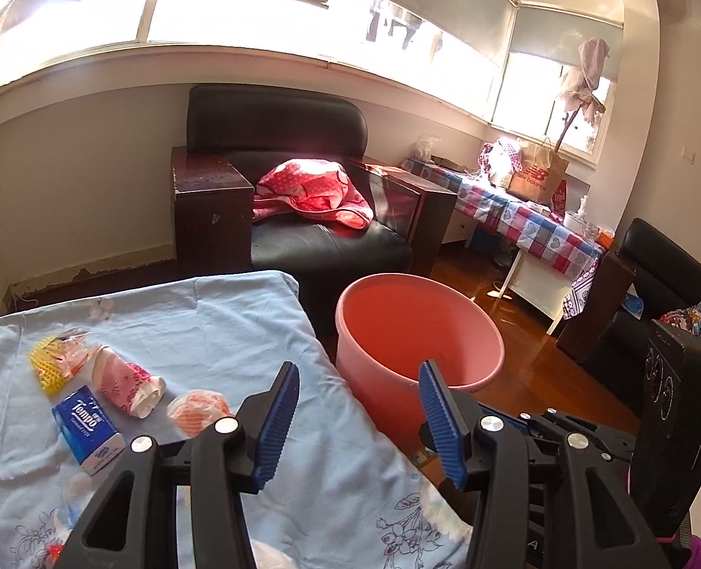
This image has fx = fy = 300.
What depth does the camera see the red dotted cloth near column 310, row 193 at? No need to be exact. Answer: 1.01 m
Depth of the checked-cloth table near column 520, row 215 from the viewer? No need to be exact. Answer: 1.33 m
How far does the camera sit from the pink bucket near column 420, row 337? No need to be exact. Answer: 0.49 m
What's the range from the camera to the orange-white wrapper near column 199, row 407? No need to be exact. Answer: 0.19 m
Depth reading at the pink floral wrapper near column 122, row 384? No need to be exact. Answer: 0.21 m
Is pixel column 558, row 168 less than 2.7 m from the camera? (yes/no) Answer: yes
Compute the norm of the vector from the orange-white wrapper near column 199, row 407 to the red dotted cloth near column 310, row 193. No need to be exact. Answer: 0.91 m
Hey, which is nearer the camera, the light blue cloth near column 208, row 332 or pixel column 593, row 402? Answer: the light blue cloth near column 208, row 332
